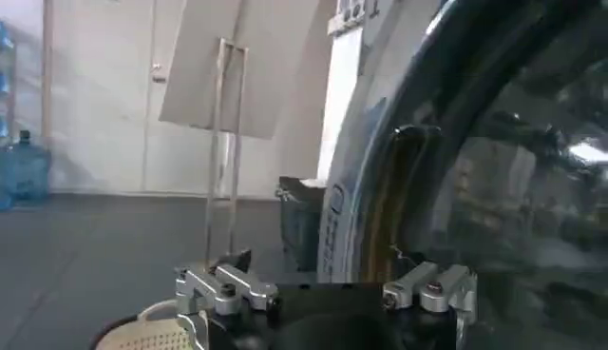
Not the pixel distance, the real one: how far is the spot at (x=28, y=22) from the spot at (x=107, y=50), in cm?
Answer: 57
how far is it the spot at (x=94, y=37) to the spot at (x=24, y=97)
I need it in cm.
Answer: 79
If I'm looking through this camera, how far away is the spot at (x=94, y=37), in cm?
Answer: 283
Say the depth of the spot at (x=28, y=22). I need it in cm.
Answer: 259
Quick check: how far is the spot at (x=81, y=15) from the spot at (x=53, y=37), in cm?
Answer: 31
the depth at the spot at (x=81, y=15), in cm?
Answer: 277
